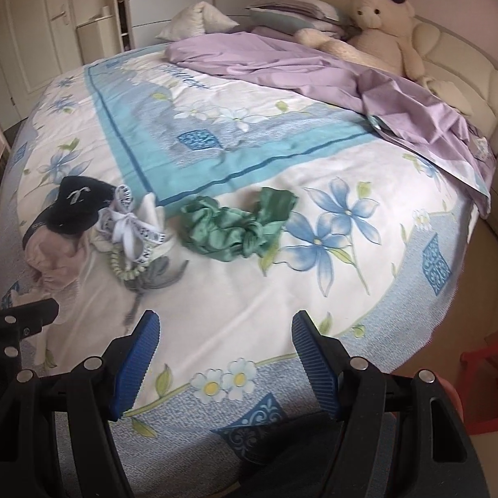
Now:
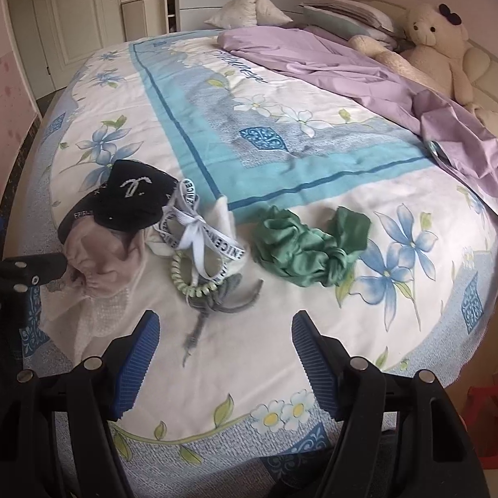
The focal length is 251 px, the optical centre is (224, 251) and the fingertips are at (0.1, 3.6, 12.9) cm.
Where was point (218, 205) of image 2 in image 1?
[145, 201]
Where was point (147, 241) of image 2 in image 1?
[93, 241]
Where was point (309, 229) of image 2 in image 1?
[228, 209]
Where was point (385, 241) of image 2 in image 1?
[314, 212]
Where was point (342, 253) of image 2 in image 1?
[256, 224]
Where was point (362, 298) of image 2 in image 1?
[289, 266]
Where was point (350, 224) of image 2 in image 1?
[274, 201]
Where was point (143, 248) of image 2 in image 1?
[88, 246]
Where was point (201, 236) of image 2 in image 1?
[129, 228]
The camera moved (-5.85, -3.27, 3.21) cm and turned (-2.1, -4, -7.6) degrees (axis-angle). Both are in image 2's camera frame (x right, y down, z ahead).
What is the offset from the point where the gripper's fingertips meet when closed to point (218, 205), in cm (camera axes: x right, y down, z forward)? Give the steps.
Match in image 1: (145, 201)
Lens distortion: too large to triangulate
Estimated depth ~ 25.3 cm
Right of the camera = (x - centre x) * depth / focal length = (218 - 224) * 25.3 / 251 = -0.6 cm
Down from the camera = (y - centre y) * depth / focal length = (205 - 251) * 25.3 / 251 = -4.6 cm
From the fingertips = (right, down, depth) - fingertips = (-0.6, -4.6, 25.3) - (0.1, 3.6, 12.9) = (-0.7, -8.2, 12.4) cm
Is that point where the fingertips would close? no
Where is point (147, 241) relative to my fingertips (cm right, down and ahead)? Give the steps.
Match in image 1: (93, 241)
Lens distortion: too large to triangulate
Estimated depth ~ 26.3 cm
Right of the camera ~ -8.3 cm
Down from the camera ~ -1.1 cm
From the fingertips = (right, down, depth) - fingertips = (-8.3, -1.1, 26.3) - (0.1, 3.6, 12.9) = (-8.4, -4.7, 13.4) cm
Is that point where the fingertips would close? no
